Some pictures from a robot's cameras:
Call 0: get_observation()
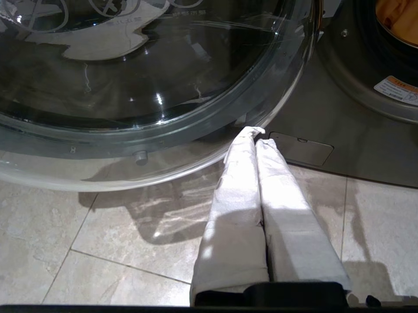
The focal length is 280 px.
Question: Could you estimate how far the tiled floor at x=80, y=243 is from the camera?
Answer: 28.5 inches

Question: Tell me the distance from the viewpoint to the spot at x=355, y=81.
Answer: 19.7 inches

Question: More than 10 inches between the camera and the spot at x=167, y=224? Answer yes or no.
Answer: Yes

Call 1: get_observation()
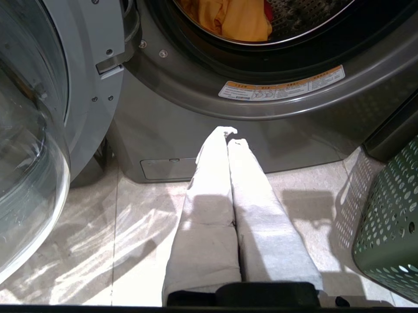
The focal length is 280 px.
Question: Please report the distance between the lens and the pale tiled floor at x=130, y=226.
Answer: 27.8 inches

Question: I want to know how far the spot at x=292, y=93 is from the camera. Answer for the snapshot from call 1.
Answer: 21.1 inches

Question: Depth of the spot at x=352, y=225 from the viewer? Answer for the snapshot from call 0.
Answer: 27.5 inches

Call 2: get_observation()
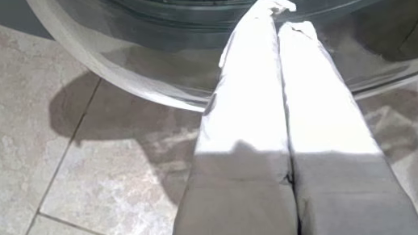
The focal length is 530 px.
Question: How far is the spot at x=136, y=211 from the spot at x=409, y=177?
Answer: 15.1 inches

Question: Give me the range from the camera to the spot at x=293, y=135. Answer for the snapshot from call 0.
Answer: 26.1 inches

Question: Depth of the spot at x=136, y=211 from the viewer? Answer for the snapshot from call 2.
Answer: 28.8 inches

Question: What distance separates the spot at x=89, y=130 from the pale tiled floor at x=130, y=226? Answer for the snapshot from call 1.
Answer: 16.1 inches

